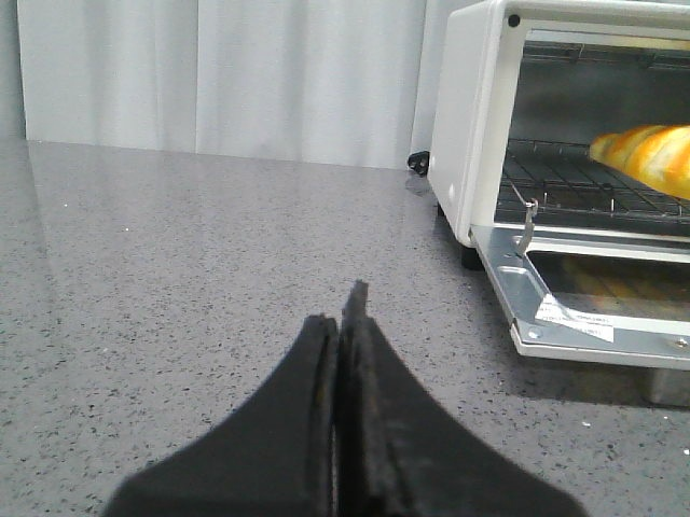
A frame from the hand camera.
(1) What's the camera-distance offset of the bread at pixel [646, 157] beyond the spot at pixel [309, 456] (mm)?
Solution: That's about 327 mm.
(2) What's the camera-distance offset of the spot at pixel [355, 84] beyond the spot at pixel [121, 257] (mm)?
Solution: That's about 335 mm.
(3) What's the camera-distance offset of the spot at pixel [630, 311] beyond the spot at pixel [30, 374] (mm)?
Solution: That's about 103 mm.
(4) what depth is the oven at pixel [469, 120] at
Give it in mm.
Solution: The oven at pixel [469, 120] sits about 392 mm away.
